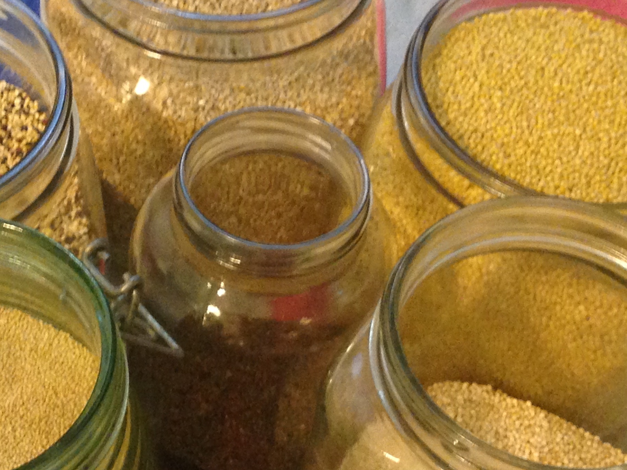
* **spatial distance the jar mouth at 285,142 to the metal wire clasp at 127,302:** 79 mm.
* **the jar mouth at 285,142 range from camera:** 430 mm.
* **depth at the jar filled with brown grain at 252,309:** 411 mm.
* **direct distance pixel 186,422–pixel 205,327:** 58 mm.
* **camera-to-metal wire clasp at 127,302 distance:** 431 mm.
* **distance camera to pixel 186,422:** 463 mm.
